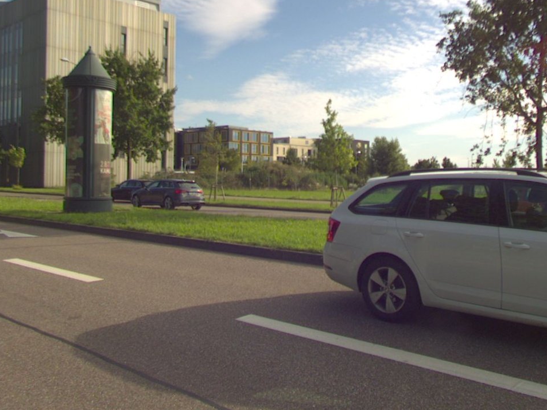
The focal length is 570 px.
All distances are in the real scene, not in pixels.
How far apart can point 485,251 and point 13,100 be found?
7837 centimetres

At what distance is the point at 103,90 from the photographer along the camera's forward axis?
18.7 metres

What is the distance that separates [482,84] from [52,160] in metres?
57.2

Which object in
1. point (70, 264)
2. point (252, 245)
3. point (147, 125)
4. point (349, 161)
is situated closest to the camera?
point (70, 264)

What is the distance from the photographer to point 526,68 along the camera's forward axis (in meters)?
22.3

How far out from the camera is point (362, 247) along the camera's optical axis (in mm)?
5677

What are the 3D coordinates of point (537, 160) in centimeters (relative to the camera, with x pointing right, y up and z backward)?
(1135, 185, -2401)

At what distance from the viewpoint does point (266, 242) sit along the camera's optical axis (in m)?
10.6

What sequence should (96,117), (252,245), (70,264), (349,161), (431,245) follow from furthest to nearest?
(349,161)
(96,117)
(252,245)
(70,264)
(431,245)

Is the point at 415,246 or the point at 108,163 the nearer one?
the point at 415,246

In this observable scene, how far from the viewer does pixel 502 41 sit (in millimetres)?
20487

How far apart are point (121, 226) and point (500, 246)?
10922mm

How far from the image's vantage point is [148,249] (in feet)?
37.9

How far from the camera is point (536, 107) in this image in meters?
20.8

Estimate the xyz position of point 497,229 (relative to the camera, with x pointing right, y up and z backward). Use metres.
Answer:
(1.89, -0.20, -4.76)

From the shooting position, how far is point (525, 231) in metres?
4.61

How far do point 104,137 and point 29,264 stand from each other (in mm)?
9527

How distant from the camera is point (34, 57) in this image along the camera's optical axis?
6934 cm

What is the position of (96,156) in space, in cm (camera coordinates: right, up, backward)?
(-569, 156, -1871)

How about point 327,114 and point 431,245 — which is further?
point 327,114

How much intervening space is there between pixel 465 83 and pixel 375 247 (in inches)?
836

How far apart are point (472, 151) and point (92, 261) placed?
18045mm

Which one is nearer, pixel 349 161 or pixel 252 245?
pixel 252 245
